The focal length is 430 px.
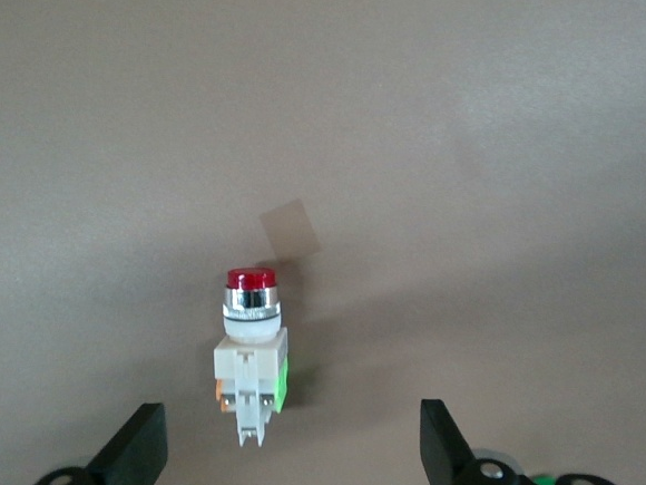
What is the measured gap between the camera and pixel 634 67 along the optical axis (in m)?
0.211

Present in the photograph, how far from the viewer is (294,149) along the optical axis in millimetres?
221

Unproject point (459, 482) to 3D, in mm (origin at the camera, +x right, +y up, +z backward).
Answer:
(32, -56, -100)

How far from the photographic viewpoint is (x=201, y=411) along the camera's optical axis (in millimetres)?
240

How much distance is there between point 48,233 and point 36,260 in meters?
0.017

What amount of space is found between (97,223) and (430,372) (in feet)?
0.643

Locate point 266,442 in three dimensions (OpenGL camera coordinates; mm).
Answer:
(-32, -112, -241)

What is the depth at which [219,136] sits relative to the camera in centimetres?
22.2

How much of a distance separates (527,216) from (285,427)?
0.566 feet

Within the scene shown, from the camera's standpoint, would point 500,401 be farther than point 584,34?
Yes

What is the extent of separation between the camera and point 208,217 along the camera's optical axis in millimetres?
227

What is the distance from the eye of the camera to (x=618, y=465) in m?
0.234

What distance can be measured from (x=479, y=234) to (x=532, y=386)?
8.8 cm

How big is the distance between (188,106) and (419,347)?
6.86 inches

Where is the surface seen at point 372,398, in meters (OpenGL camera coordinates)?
(0.027, -0.086, -0.235)

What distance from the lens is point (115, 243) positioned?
0.230m

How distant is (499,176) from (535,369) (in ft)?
0.345

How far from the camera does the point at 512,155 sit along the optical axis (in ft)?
0.715

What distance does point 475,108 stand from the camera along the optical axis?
0.216 m
